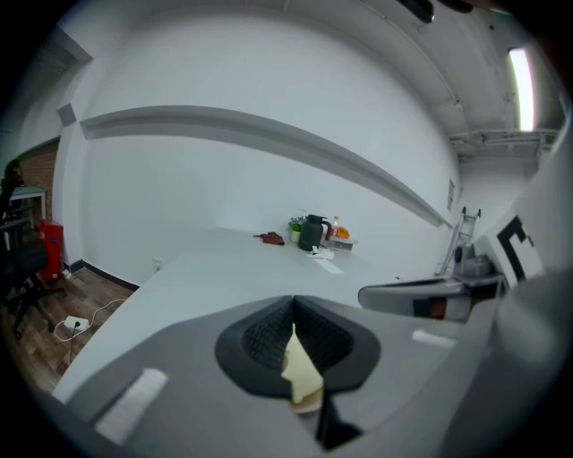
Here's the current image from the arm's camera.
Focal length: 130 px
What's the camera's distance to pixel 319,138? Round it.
75 cm
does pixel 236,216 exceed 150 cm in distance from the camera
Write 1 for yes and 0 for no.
0
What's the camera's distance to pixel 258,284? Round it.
35 cm
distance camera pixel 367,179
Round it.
104 cm
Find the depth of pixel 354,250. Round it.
115 cm
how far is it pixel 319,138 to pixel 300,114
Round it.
19 cm
